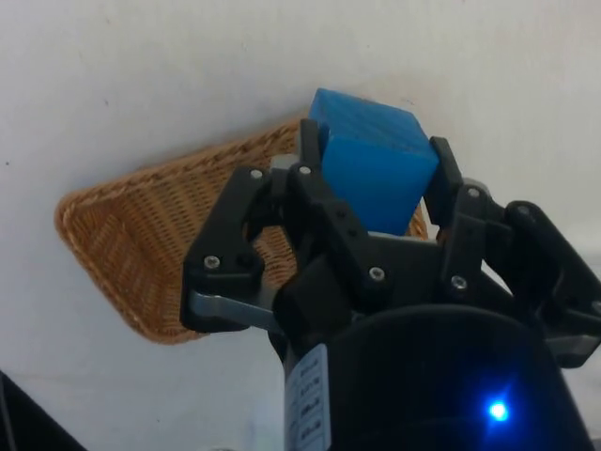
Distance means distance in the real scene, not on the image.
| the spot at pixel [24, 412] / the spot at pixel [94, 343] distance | 0.172 metres |
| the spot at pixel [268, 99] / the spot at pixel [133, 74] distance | 0.111 metres |
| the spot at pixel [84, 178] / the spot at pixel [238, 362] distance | 0.295 metres |
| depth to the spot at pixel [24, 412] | 0.740 metres |
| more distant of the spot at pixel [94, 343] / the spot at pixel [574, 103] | the spot at pixel [94, 343] |
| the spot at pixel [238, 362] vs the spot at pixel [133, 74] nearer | the spot at pixel [133, 74] |
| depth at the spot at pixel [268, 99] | 0.489 metres |
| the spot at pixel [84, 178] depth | 0.528 metres |
